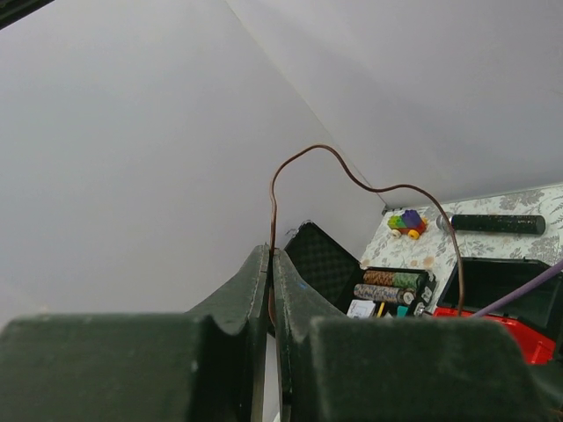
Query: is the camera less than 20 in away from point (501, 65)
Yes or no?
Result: no
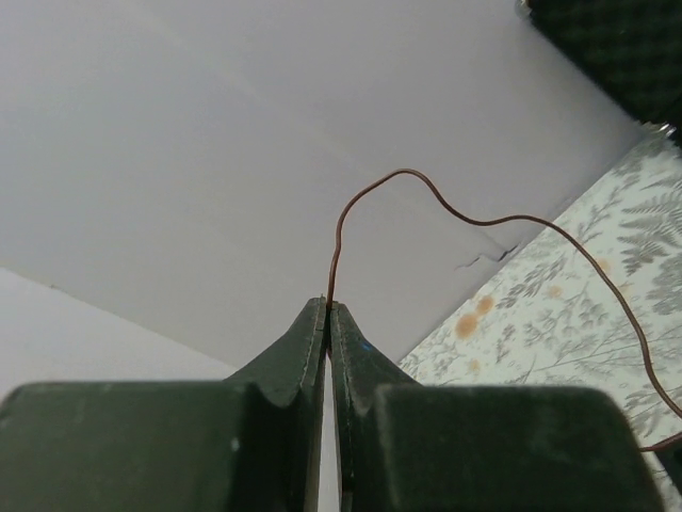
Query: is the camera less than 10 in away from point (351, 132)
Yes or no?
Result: no
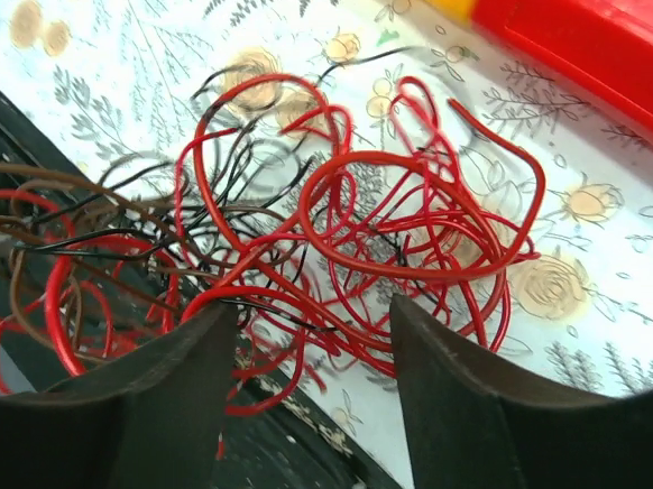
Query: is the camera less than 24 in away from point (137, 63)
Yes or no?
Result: yes
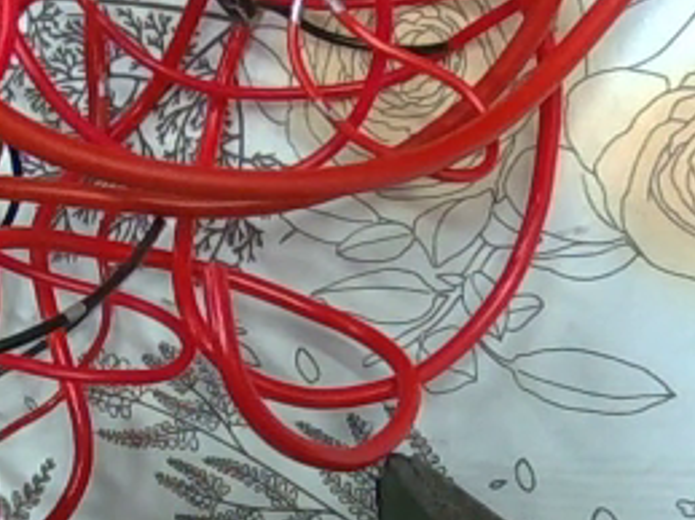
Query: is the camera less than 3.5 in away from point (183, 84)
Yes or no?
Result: no
